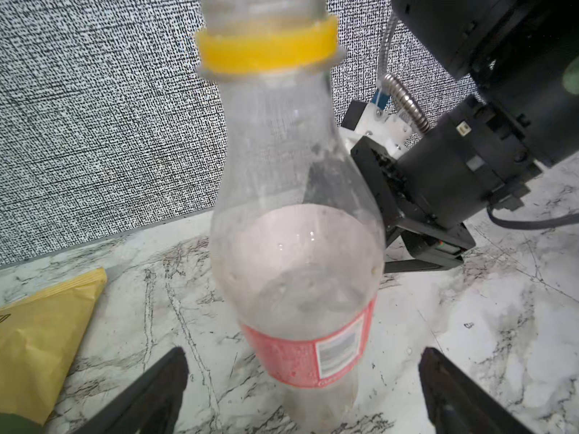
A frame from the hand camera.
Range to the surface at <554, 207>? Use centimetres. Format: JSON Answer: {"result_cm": 30.1}
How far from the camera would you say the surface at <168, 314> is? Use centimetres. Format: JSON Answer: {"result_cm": 27.1}
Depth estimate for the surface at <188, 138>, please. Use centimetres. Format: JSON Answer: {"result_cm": 38.3}
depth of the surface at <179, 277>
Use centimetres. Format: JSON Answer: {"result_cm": 30.5}
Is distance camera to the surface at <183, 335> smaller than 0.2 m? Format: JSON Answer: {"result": false}
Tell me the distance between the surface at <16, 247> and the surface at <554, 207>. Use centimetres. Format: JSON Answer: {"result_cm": 78.0}
